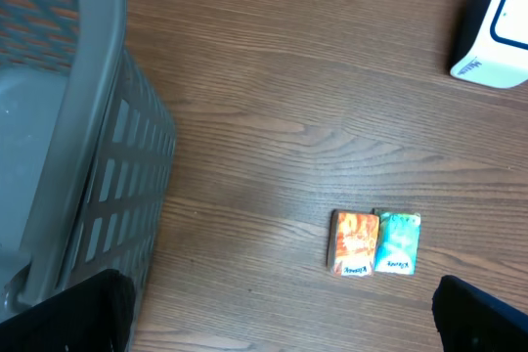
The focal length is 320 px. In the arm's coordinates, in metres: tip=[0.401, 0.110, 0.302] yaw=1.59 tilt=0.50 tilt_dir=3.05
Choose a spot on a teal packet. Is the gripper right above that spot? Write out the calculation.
Teal packet: at (399, 230)
Where the gripper would land: (264, 214)
Offset right in the image ≈ 0.160 m
Offset up in the image ≈ -0.016 m
Image right, in the arm's axes = (cos(yaw), sin(yaw)) = (cos(1.59), sin(1.59)) = (-0.019, 1.000)
Image up, in the arm's axes = (-sin(yaw), cos(yaw)) = (-1.000, -0.019)
Move = offset right * image right + offset up * image up = 0.160 * (-0.019, 1.000) + (-0.016) * (-1.000, -0.019) = (0.013, 0.160) m
Target = tip + move = (0.401, 0.110) + (0.013, 0.160) = (0.414, 0.270) m
Length of the move = sqrt(0.013^2 + 0.160^2) = 0.161 m
Lined up (within 0.02 m)? 0.161 >= 0.02, so no
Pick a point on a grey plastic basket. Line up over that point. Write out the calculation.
Grey plastic basket: at (70, 125)
Where the gripper would land: (264, 214)
Offset right in the image ≈ -0.075 m
Offset up in the image ≈ 0.052 m
Image right, in the arm's axes = (cos(yaw), sin(yaw)) = (cos(1.59), sin(1.59)) = (-0.019, 1.000)
Image up, in the arm's axes = (-sin(yaw), cos(yaw)) = (-1.000, -0.019)
Move = offset right * image right + offset up * image up = -0.075 * (-0.019, 1.000) + 0.052 * (-1.000, -0.019) = (-0.051, -0.076) m
Target = tip + move = (0.401, 0.110) + (-0.051, -0.076) = (0.350, 0.034) m
Length of the move = sqrt((-0.051)^2 + (-0.076)^2) = 0.092 m
Lined up to begin with (within 0.02 m)? 0.092 >= 0.02, so no
